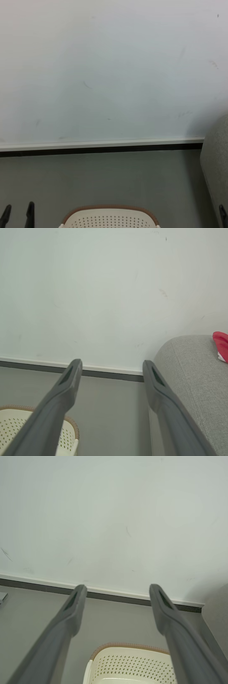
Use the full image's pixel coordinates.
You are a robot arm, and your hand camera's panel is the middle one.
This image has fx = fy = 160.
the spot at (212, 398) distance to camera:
25.6cm.
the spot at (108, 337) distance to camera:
67.9cm.
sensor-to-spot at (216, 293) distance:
54.0cm.
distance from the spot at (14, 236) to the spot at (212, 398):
75.2cm.
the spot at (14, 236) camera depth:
54.0cm.
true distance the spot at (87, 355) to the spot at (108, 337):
14.5cm.
